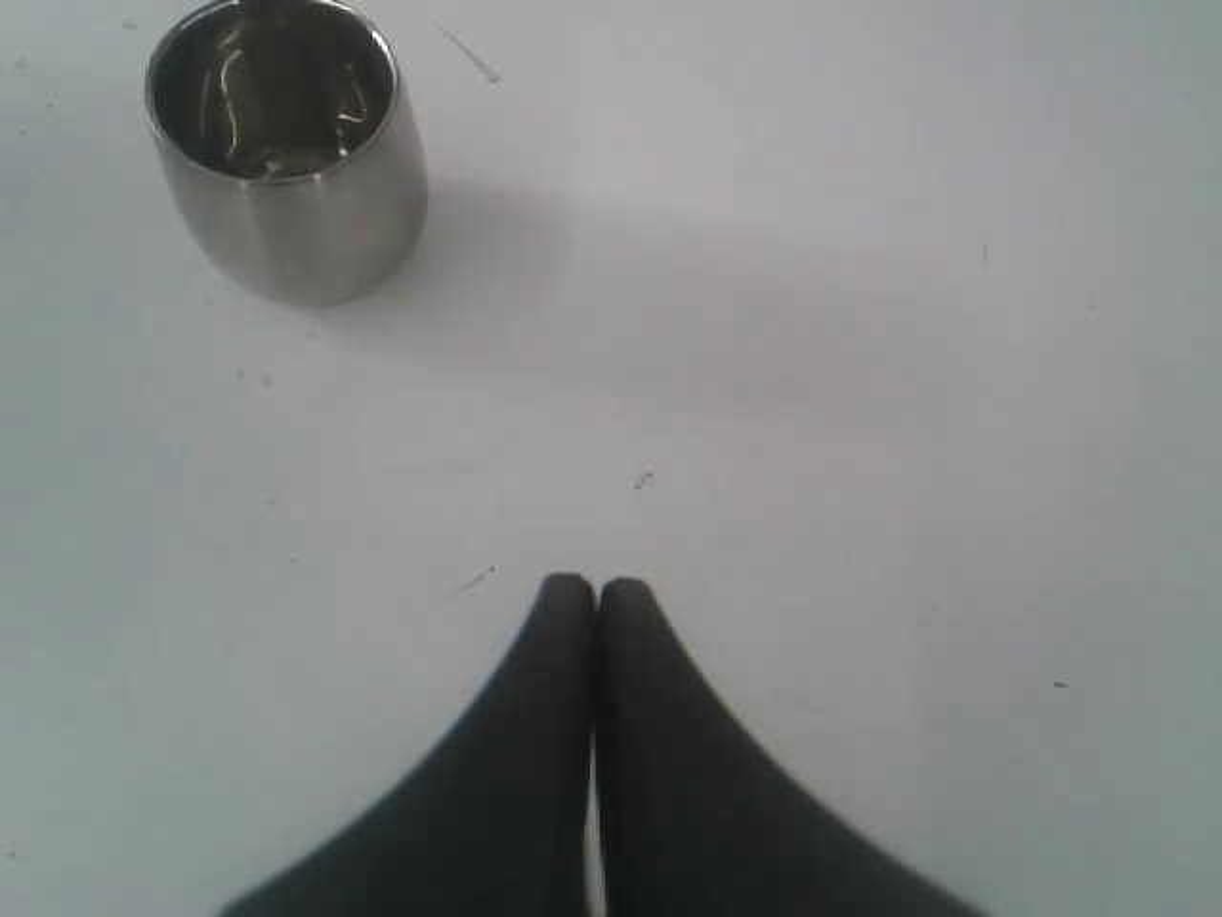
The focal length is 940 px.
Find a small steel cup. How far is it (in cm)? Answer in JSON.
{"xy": [287, 134], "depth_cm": 34.0}
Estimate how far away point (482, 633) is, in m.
0.296
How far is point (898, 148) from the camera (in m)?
0.394
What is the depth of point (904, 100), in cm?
40.6
